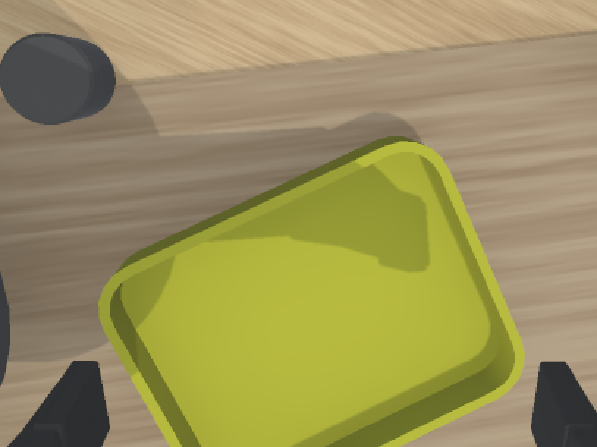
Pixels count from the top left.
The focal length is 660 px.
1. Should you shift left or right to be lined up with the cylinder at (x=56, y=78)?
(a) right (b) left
(b)
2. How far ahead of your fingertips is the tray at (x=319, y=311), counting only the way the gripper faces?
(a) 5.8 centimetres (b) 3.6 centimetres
(a)
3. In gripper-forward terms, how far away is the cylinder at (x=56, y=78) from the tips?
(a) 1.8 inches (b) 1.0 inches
(a)
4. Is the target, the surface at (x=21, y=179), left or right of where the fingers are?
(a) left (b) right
(a)
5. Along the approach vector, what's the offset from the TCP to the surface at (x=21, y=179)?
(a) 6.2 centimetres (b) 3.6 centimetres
(a)
